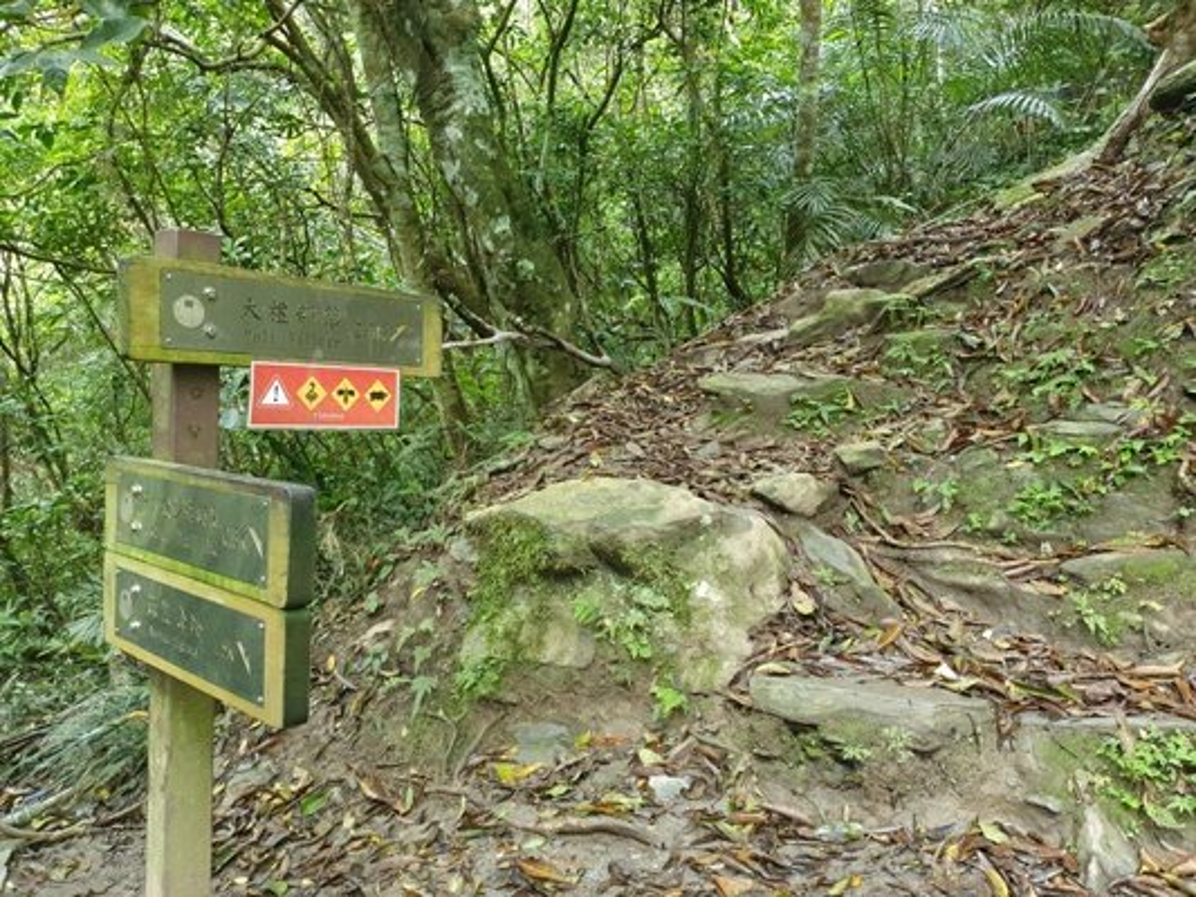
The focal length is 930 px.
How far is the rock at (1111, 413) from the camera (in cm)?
369.1
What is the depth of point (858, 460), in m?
3.886
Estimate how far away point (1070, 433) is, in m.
3.651
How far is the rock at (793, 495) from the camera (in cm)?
367.0
